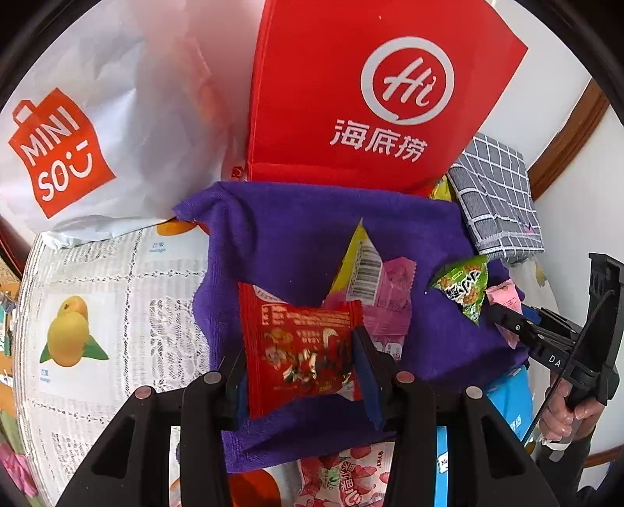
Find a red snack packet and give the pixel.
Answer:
(300, 351)

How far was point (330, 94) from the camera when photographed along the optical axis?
14.0 cm

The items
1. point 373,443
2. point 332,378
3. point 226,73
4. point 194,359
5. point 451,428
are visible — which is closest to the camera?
point 451,428

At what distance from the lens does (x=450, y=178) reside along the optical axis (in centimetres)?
25.6

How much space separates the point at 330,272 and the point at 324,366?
117 millimetres

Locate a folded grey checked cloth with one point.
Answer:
(495, 195)

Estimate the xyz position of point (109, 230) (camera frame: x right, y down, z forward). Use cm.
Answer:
(-19.1, -3.9, 17.1)

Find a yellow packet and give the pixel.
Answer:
[359,261]

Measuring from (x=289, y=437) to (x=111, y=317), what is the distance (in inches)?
6.45

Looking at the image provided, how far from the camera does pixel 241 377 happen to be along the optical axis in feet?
0.26

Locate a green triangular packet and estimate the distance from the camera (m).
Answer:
[464, 287], 0.199 m

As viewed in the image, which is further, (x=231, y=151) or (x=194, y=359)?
(x=231, y=151)

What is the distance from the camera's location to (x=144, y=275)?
0.17 m

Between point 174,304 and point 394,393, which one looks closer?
point 394,393

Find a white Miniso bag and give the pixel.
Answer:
[78,144]

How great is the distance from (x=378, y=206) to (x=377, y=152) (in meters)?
0.06

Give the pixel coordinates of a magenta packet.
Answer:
(390, 300)

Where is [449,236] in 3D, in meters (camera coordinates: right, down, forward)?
(0.181, -0.043, 0.264)

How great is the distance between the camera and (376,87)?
135mm

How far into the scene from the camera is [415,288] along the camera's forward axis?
220 mm

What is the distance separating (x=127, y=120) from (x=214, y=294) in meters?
0.13

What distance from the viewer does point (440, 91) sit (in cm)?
13.3

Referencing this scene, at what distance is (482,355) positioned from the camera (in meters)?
0.20
